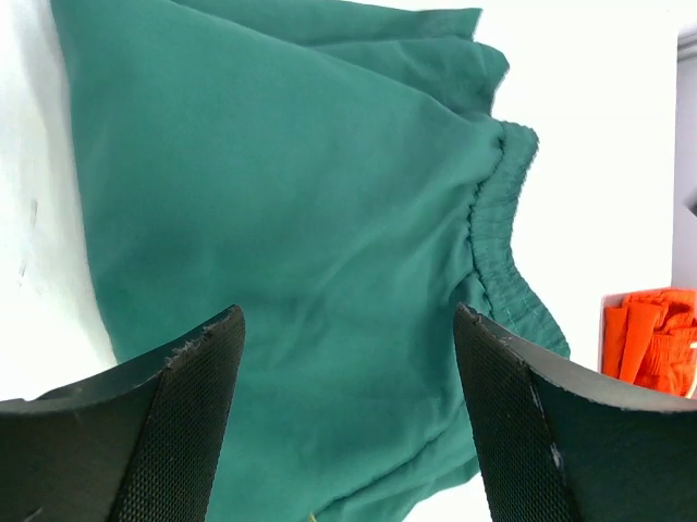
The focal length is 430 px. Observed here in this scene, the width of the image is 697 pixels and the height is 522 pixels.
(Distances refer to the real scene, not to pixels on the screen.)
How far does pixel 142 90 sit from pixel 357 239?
0.356ft

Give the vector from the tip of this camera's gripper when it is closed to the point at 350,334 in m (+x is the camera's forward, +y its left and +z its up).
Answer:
(0.068, -0.001, -0.020)

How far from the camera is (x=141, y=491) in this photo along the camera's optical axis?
0.077 m

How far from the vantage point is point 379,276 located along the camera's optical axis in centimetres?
22.6

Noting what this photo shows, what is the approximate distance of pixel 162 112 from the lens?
15.9 cm

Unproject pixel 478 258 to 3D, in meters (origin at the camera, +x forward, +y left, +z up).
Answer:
(0.265, -0.080, 0.002)

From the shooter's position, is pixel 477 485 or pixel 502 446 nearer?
pixel 502 446

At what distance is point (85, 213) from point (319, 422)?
0.132 metres

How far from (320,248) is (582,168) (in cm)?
37.3

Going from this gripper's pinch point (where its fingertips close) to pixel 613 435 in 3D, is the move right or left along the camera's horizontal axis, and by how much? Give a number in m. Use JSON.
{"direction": "right", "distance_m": 0.039}

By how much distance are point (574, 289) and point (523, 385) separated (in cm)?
40.0

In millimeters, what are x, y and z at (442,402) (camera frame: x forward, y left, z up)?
(221, -48, -74)

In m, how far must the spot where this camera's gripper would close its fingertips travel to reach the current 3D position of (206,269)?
0.063

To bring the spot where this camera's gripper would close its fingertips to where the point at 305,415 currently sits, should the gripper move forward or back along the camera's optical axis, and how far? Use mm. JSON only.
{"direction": "forward", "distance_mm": 44}

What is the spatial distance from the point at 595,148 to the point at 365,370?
40.5cm

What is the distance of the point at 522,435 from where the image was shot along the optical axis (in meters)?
0.090

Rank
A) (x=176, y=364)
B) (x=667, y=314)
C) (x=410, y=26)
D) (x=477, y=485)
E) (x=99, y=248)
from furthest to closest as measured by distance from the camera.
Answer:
1. (x=667, y=314)
2. (x=477, y=485)
3. (x=410, y=26)
4. (x=99, y=248)
5. (x=176, y=364)

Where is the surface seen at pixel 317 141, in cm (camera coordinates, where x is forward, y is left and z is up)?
(19.3, 1.6, 5.5)

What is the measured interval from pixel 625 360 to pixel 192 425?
0.506 meters

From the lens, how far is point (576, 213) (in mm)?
440

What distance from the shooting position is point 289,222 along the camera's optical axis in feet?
0.617

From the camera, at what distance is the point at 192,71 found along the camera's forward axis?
0.537 ft

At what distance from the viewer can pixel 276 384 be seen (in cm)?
19.0

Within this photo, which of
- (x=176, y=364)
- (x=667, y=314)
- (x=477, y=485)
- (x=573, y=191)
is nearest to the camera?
(x=176, y=364)

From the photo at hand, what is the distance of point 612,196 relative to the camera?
497mm

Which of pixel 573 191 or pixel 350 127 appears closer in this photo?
pixel 350 127
